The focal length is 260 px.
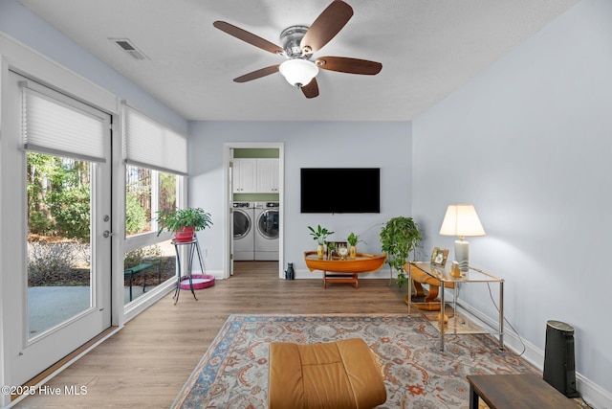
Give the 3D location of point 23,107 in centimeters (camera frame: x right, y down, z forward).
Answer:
(-189, -64, 175)

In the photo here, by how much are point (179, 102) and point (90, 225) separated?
1858mm

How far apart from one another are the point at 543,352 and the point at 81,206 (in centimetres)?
389

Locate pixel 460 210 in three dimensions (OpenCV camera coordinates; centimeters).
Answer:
(139, 5, 237)

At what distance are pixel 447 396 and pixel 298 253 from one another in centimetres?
278

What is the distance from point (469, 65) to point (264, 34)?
1927 millimetres

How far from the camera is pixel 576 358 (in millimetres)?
1724

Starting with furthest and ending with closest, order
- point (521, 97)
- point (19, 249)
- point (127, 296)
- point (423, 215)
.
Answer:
1. point (423, 215)
2. point (127, 296)
3. point (521, 97)
4. point (19, 249)

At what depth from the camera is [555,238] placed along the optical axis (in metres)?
1.87

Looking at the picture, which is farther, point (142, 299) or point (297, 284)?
point (297, 284)

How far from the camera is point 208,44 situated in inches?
84.8

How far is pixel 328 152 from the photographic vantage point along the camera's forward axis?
422cm

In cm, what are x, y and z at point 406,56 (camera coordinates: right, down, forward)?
(89, -131, 232)

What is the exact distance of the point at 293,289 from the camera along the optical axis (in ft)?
12.1

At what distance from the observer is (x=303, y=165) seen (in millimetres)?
4230

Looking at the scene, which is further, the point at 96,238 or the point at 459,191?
the point at 459,191

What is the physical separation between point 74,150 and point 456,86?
149 inches

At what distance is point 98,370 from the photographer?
1.96 meters

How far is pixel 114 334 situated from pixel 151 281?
95cm

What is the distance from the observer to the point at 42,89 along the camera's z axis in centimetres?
187

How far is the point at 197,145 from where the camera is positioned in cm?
418

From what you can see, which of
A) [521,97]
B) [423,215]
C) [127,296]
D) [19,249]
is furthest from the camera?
[423,215]

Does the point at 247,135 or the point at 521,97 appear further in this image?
the point at 247,135
